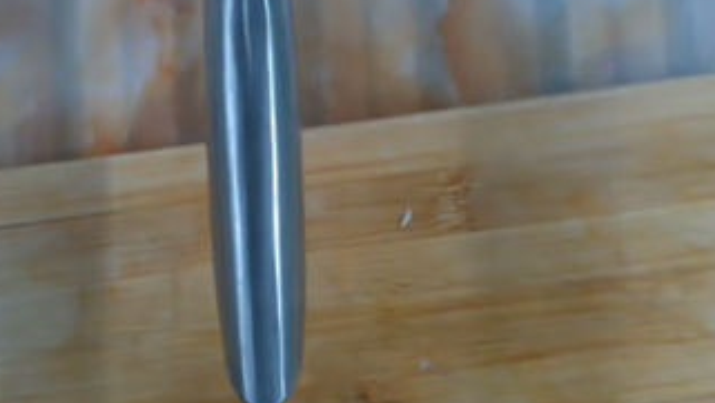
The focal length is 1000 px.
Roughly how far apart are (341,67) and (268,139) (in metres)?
0.16

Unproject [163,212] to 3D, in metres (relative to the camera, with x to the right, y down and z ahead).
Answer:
(-0.059, 0.003, 0.305)

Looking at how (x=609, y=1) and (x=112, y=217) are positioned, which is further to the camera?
(x=609, y=1)

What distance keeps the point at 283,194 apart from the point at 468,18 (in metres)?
0.17

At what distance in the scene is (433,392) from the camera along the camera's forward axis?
30.5 centimetres

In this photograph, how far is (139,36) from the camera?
0.33m

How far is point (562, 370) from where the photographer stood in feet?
1.01

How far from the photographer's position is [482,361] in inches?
12.08

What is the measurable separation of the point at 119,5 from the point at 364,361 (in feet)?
0.46

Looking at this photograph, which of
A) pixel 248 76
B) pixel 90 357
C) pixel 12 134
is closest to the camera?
pixel 248 76

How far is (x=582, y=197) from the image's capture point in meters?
0.31

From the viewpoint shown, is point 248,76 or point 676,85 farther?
point 676,85

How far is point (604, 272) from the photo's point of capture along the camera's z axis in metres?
0.31

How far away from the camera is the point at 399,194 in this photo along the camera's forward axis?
31.0cm

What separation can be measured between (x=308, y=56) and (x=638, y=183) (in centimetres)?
11.1

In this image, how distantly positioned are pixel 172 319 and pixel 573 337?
12.1 centimetres

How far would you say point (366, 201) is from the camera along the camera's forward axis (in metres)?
0.31

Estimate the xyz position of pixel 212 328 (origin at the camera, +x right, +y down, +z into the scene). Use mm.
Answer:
(-44, 39, 303)

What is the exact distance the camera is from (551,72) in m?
0.33

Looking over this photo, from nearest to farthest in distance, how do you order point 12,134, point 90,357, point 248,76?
point 248,76 < point 90,357 < point 12,134

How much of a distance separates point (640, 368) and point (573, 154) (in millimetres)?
67

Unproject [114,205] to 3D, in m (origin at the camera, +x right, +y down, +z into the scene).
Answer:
(-0.075, 0.001, 0.305)
